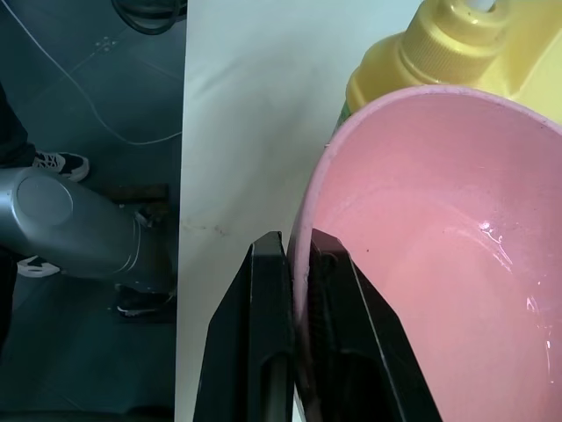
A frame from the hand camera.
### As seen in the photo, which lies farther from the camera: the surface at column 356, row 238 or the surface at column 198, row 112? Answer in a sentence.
The surface at column 198, row 112 is the farther one.

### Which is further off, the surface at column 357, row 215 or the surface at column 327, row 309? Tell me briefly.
The surface at column 357, row 215, I'd say.

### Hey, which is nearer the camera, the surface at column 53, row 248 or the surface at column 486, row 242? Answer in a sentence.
The surface at column 486, row 242 is closer.

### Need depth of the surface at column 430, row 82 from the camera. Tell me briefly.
Roughly 131 millimeters from the viewpoint.

